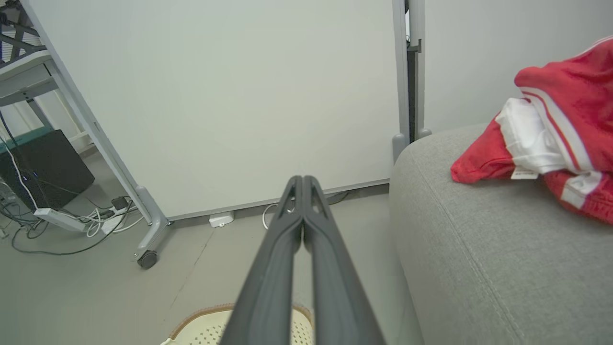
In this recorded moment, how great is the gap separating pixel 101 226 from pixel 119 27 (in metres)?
1.034

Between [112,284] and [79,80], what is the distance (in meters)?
0.705

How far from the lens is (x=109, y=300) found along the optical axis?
75.9 cm

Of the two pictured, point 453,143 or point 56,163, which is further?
point 56,163

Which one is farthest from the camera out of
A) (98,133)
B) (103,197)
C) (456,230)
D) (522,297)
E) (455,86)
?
(103,197)

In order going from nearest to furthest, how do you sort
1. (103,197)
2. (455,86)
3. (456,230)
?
(456,230) → (455,86) → (103,197)

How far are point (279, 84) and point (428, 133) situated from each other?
19.29 inches

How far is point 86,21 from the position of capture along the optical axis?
619mm

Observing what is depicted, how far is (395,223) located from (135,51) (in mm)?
833

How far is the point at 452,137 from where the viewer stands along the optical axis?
0.438 meters

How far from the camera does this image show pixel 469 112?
70.5 centimetres

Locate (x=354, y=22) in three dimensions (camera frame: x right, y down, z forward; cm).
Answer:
(13.1, -38.8, 60.1)

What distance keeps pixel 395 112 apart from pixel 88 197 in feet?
7.140

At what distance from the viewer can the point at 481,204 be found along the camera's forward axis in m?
0.282

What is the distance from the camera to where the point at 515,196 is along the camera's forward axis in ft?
0.880

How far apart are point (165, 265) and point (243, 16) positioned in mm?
857

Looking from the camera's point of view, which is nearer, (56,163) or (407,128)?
(407,128)

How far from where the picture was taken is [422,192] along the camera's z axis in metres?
0.369

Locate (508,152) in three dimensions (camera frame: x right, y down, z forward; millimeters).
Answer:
(240, -23, 267)

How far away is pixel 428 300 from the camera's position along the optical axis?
31.4 cm

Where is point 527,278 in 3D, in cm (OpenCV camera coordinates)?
(20.2, 9.6, 20.0)

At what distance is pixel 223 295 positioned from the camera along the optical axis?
0.682 metres

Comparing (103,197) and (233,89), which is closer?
(233,89)
